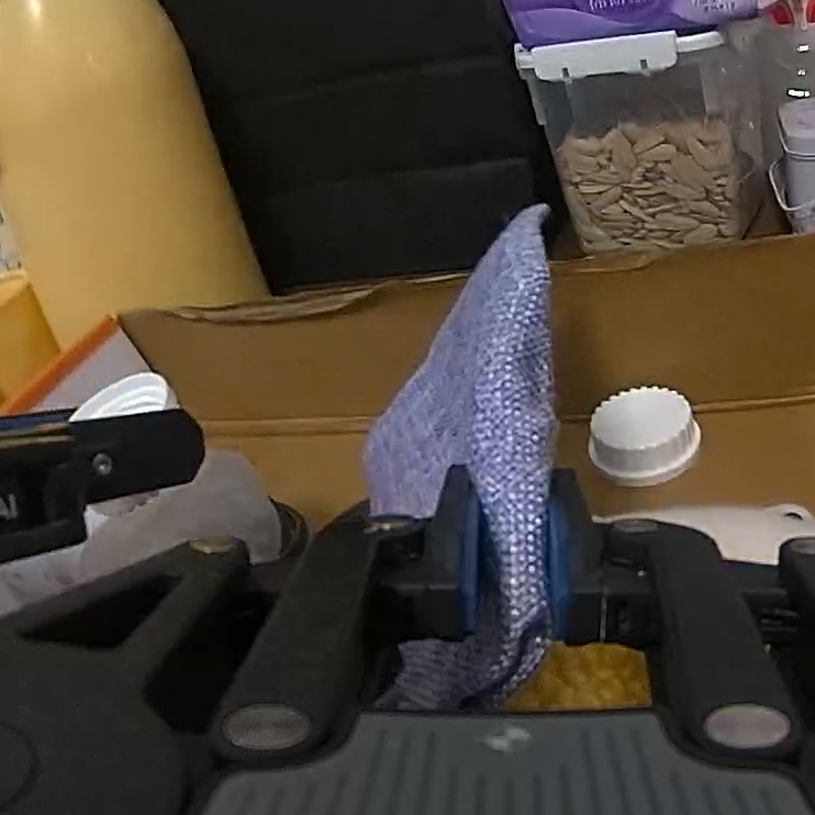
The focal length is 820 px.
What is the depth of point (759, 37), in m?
0.397
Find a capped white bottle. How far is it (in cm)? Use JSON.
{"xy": [646, 436], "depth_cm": 27.8}
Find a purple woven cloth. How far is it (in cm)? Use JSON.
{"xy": [498, 370], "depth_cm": 13.5}
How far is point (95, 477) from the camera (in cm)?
11.8
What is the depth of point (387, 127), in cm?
47.4
